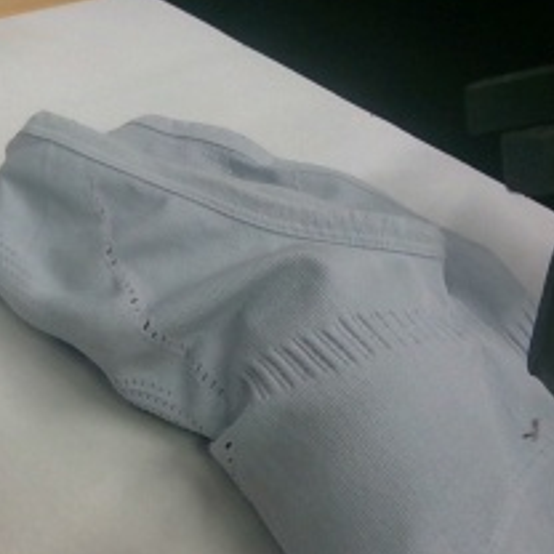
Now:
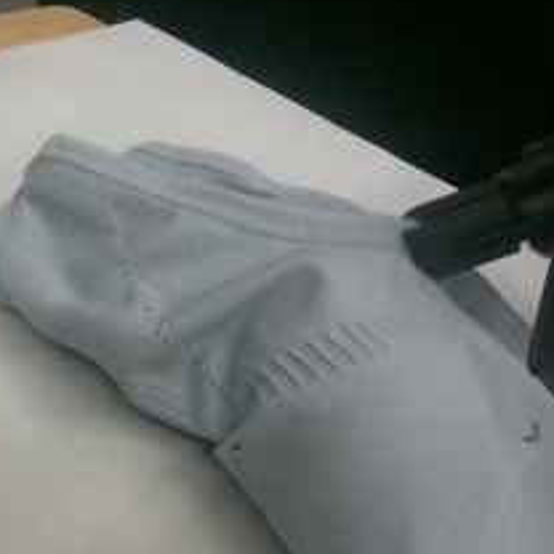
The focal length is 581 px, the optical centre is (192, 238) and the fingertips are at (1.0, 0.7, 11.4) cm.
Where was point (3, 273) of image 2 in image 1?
out of view
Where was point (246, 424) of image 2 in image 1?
[240, 422]
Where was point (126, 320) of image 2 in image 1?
[112, 312]
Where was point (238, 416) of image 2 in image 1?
[232, 412]
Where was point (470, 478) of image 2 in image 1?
[475, 485]
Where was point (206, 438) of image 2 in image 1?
[200, 433]
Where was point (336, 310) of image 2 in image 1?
[336, 304]
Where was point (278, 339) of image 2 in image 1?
[273, 333]
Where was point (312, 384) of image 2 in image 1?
[309, 382]
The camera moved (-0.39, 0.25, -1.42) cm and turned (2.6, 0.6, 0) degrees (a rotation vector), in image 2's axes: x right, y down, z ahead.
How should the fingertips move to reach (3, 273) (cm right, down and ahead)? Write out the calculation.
Match in image 1: out of view, so can't triangulate
Depth by eye ≈ 24.4 cm
Right of the camera = (x - centre x) * depth / focal length = (3 - 192) * 24.4 / 581 = -7.9 cm
Down from the camera = (y - centre y) * depth / focal length = (273 - 238) * 24.4 / 581 = 1.5 cm
Offset = (right, down, depth) - fingertips = (-7.9, 1.5, 24.4) - (1.0, 0.7, 11.4) = (-8.9, 0.8, 13.0) cm
Would closing now pinch that exact spot? no
